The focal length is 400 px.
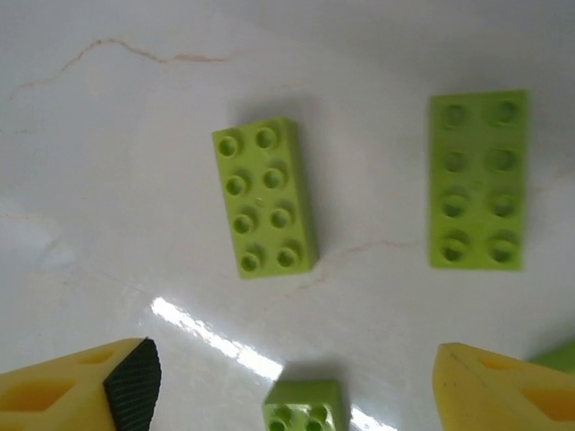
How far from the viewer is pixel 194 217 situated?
7.54 inches

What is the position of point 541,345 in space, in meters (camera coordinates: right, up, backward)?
(0.102, -0.052, -0.157)

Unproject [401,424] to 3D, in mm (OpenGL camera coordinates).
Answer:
(52, -95, -177)

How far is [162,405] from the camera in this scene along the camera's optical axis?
21.1 cm

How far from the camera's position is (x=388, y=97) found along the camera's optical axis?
161 millimetres

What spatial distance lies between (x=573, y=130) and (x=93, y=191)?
0.217 metres

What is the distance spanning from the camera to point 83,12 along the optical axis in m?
0.193

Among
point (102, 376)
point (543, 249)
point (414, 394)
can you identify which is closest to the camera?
point (102, 376)

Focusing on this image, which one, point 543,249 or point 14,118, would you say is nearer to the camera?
point 543,249

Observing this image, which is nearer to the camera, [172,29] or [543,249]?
[543,249]

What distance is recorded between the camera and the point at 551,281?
0.153m

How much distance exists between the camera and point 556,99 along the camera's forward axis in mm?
145

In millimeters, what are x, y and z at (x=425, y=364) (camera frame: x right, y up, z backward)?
(60, -65, -171)

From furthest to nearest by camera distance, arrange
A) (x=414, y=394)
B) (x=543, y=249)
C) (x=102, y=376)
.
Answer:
(x=414, y=394) → (x=543, y=249) → (x=102, y=376)

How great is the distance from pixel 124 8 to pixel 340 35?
0.346ft

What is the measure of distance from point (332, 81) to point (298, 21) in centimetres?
3.0

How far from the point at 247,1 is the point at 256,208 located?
91 millimetres

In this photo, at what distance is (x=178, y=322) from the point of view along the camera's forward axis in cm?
20.2

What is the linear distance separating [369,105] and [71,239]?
0.555 feet

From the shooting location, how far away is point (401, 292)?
0.556 ft

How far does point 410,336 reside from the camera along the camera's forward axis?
171 millimetres

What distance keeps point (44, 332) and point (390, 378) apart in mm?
193

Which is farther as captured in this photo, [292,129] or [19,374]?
[292,129]
